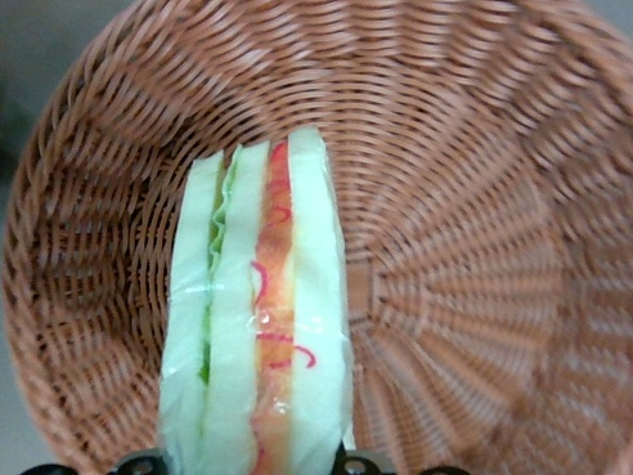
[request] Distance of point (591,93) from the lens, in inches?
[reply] 8.1 inches
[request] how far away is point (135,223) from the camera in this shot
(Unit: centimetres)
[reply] 24.5 centimetres
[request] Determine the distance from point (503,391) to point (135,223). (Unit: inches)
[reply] 7.9 inches
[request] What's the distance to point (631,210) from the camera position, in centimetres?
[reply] 21.3 centimetres
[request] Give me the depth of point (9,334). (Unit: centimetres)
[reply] 20.9 centimetres
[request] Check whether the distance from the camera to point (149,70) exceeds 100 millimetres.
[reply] Yep
